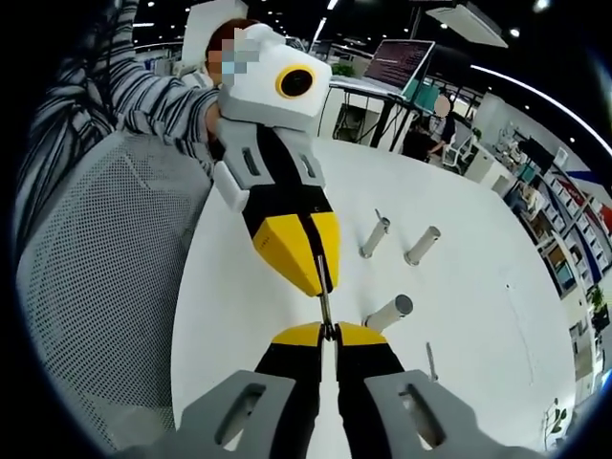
Which has the lower depth value, the spot at (x=259, y=66) or the spot at (x=245, y=125)? Answer: The spot at (x=259, y=66).
Which has the lower depth value, the spot at (x=210, y=175) or the spot at (x=460, y=199)? Answer: The spot at (x=210, y=175).
Which has the lower depth value, the spot at (x=437, y=274) or the spot at (x=411, y=199)? Answer: The spot at (x=437, y=274).
Estimate how far from the lens the spot at (x=471, y=271) is. Give it in meters. Answer: 0.297 meters.
Tell me how far it is between the spot at (x=437, y=274) and the spot at (x=245, y=125). Give it in meters. Answer: 0.312 meters.
